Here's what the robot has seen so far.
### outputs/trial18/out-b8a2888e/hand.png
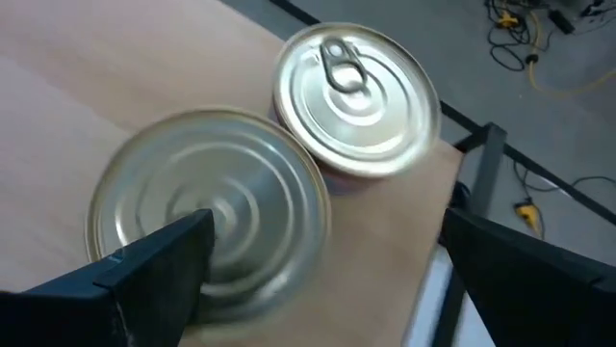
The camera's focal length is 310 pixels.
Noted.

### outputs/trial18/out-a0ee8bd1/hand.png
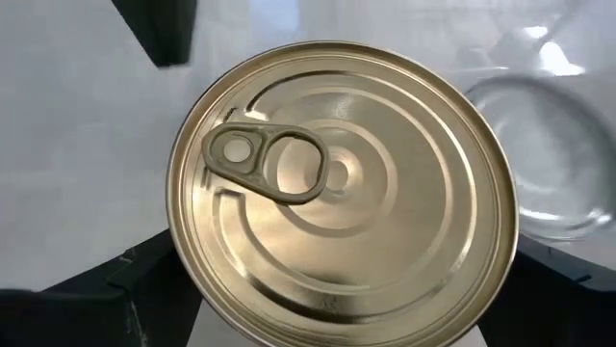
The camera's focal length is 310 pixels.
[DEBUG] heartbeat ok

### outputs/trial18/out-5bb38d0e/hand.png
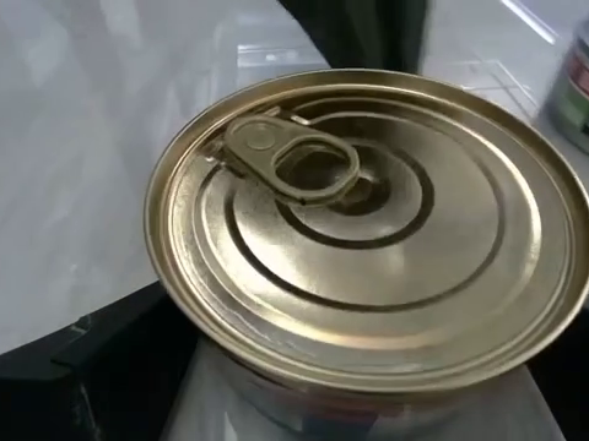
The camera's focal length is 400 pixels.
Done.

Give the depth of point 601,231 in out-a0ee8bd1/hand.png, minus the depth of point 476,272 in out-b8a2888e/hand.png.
0.045 m
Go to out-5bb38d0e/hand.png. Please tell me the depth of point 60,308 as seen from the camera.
0.110 m
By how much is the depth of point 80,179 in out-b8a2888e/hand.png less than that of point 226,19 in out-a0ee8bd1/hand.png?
0.067 m
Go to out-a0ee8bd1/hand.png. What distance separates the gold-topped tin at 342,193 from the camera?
0.086 m
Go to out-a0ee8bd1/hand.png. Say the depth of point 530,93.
0.161 m
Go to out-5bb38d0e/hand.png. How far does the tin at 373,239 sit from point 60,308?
0.086 m
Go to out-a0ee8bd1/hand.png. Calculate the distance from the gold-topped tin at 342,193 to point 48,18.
0.244 m
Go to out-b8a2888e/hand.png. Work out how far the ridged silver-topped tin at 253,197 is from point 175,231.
0.041 m
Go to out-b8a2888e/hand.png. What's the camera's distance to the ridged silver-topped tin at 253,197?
0.122 m
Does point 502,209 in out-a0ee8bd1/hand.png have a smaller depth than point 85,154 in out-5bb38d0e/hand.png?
yes
